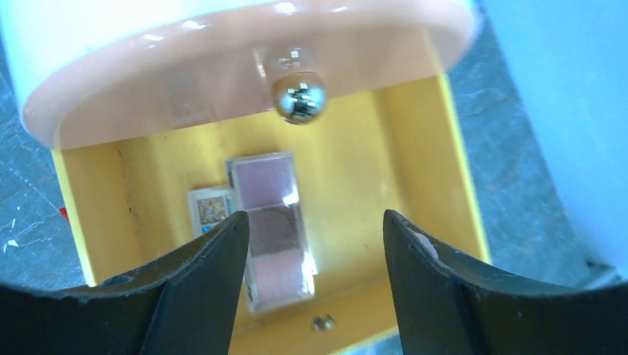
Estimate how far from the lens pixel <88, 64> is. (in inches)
About 3.7 inches.
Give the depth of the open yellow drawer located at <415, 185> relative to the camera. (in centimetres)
About 25.1 centimetres.
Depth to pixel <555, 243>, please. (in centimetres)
About 42.9 centimetres.
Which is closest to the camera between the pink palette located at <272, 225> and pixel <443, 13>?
Pixel <443, 13>.
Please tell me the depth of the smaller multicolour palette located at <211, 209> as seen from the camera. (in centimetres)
About 21.9 centimetres.
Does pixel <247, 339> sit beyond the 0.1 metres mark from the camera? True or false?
True.
